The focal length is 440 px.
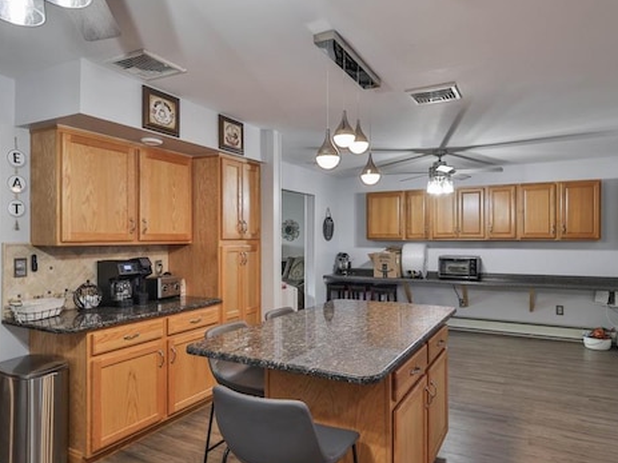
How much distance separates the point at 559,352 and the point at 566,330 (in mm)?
745

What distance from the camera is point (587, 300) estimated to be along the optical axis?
5.88m

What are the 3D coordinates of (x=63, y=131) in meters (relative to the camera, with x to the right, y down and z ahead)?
(-1.60, -0.65, 2.78)

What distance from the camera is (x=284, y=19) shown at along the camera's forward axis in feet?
6.82

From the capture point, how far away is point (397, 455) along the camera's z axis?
187cm

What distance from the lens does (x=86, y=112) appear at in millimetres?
2592

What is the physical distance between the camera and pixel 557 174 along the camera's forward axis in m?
6.02

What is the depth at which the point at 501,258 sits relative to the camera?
6413 mm

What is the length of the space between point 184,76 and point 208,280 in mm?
1762

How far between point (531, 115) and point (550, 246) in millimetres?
3025

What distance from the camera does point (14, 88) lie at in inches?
110

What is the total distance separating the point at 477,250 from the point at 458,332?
124 centimetres

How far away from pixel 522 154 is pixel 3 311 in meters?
5.46

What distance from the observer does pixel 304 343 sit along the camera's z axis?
2105mm

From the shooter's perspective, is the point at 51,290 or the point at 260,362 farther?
the point at 51,290

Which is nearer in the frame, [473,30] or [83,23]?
[83,23]

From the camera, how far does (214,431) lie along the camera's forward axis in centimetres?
313

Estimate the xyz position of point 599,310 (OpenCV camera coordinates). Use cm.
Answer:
(373, 101, 583)

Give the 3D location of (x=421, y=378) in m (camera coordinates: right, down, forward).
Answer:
(0.57, 0.75, 2.29)

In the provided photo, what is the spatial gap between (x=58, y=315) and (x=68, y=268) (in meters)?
0.43

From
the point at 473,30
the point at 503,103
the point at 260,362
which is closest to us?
the point at 260,362

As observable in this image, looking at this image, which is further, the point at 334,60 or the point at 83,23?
the point at 334,60

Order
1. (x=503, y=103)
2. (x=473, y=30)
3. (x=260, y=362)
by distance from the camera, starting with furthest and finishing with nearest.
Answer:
(x=503, y=103) → (x=473, y=30) → (x=260, y=362)
